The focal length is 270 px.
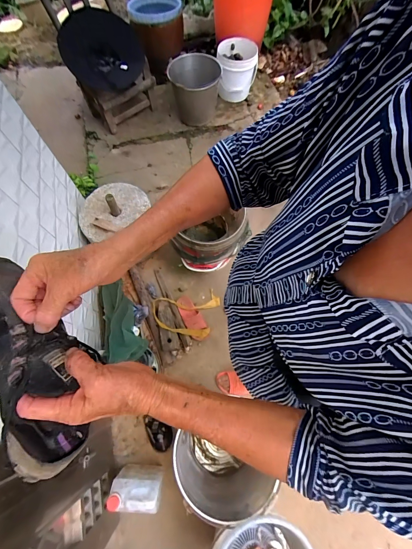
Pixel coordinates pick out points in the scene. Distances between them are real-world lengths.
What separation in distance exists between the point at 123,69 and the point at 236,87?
0.699m

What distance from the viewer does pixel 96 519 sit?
81.3 centimetres

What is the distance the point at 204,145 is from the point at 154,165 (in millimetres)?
347

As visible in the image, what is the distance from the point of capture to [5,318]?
10.16 inches

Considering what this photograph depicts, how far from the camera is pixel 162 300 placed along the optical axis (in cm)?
121.3

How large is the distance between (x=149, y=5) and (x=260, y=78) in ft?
2.704

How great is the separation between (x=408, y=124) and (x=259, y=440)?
0.907ft

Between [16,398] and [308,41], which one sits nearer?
[16,398]

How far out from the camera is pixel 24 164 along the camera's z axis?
0.818 m

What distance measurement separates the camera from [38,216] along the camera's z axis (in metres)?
0.846

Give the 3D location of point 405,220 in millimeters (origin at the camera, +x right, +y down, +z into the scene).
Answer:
(116, -31, 157)

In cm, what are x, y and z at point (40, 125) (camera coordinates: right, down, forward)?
(-96.8, -86.6, 151.0)

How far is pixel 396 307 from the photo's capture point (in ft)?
0.506

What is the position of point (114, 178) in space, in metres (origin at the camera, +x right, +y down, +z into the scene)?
(-0.547, -0.571, 1.555)

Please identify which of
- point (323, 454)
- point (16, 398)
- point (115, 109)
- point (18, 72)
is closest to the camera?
point (16, 398)

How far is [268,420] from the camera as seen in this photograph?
27.6 cm

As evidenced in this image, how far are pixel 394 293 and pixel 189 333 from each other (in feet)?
3.457

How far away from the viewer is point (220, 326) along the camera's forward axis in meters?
1.192

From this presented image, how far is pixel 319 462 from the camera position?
0.248 m

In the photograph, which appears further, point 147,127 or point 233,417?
point 147,127

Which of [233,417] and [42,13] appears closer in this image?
[233,417]

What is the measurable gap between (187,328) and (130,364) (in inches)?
35.10

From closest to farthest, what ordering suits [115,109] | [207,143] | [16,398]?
[16,398] → [115,109] → [207,143]
